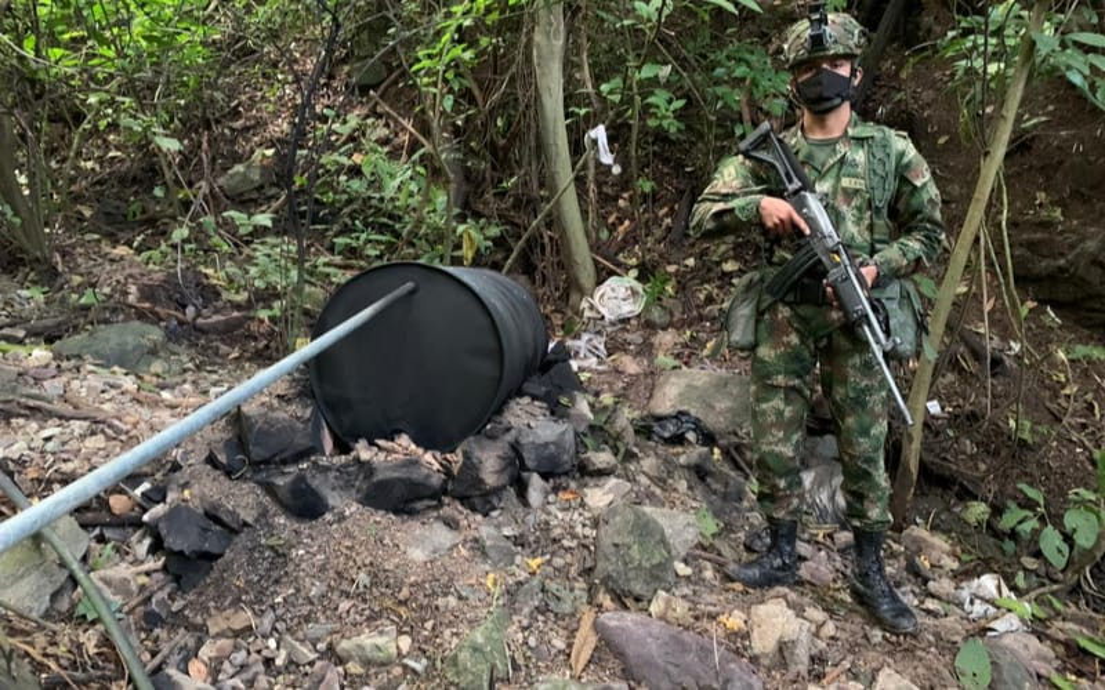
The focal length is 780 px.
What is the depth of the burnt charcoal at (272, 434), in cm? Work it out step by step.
Endpoints: (238, 437), (314, 437)
Real span ≈ 26.7 cm
Apparent span = 314 - 238 = 76 px
Distance = focal length × real span / apparent span = 780 × 26.7 / 76 = 274.0 cm
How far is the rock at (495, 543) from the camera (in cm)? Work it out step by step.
Endpoints: (483, 525), (508, 565)
Real span ≈ 15.6 cm
Apparent span = √((508 - 483)² + (565 - 525)²) = 47 px
Distance = focal length × real span / apparent span = 780 × 15.6 / 47 = 258.9 cm
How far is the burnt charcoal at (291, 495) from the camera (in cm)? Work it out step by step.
Endpoints: (273, 475), (316, 519)
Real span ≈ 20.0 cm
Apparent span = √((316 - 273)² + (519 - 475)²) = 62 px
Distance = focal length × real span / apparent span = 780 × 20.0 / 62 = 251.6 cm
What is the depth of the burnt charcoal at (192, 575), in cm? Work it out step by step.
Endpoints: (164, 567), (213, 567)
Real span ≈ 14.2 cm
Apparent span = 213 - 164 = 49 px
Distance = focal length × real span / apparent span = 780 × 14.2 / 49 = 226.0 cm
